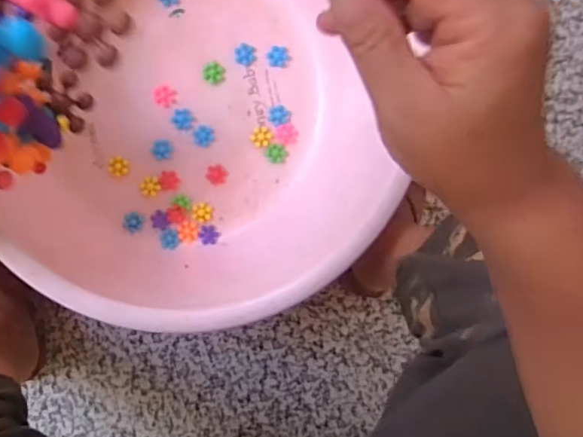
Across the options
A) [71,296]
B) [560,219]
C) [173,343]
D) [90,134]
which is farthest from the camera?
[173,343]

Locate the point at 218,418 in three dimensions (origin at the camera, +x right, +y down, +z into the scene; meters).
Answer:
(-0.106, 0.279, 0.735)

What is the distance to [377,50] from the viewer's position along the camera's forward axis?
0.754 feet

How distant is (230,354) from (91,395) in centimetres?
20.0

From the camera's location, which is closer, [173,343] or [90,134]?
[90,134]

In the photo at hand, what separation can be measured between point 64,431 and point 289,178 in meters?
0.46

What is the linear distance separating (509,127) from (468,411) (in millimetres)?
245

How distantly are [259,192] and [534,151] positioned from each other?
0.48 m

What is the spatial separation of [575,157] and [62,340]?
2.481 ft

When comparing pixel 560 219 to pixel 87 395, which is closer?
pixel 560 219

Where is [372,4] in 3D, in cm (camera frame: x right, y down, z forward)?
(3.0, -8.6, 22.9)

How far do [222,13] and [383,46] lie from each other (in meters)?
0.50

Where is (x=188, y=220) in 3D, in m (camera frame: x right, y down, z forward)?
(-0.138, 0.002, 0.690)

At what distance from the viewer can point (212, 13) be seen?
26.47 inches

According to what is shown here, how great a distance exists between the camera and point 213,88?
2.244 feet

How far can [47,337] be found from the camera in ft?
2.18

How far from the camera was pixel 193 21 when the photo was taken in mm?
672

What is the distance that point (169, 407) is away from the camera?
717 millimetres

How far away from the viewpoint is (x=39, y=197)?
61.0 centimetres

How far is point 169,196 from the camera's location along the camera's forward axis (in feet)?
2.24

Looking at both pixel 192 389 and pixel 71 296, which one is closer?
pixel 71 296

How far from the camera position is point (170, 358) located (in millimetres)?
710

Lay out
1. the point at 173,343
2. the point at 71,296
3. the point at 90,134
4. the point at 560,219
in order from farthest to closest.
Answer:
the point at 173,343 > the point at 90,134 > the point at 71,296 > the point at 560,219
